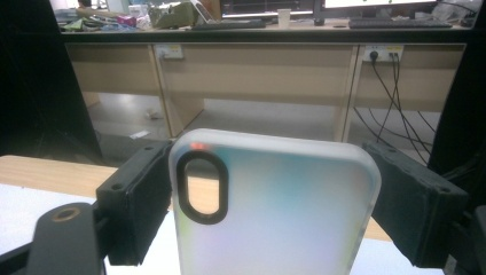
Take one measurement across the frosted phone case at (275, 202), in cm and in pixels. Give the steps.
Actual span: about 6.7 cm
Endpoints: (173, 202), (374, 202)
Apparent span = 374 - 173 = 201 px
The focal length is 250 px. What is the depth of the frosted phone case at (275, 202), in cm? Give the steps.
Depth = focal length * actual span / apparent span = 250 * 6.7 / 201 = 8.3 cm
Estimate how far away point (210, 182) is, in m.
0.43
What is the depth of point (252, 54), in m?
1.43
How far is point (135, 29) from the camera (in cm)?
160.1
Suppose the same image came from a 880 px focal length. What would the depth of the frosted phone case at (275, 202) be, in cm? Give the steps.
Depth = focal length * actual span / apparent span = 880 * 6.7 / 201 = 29.3 cm
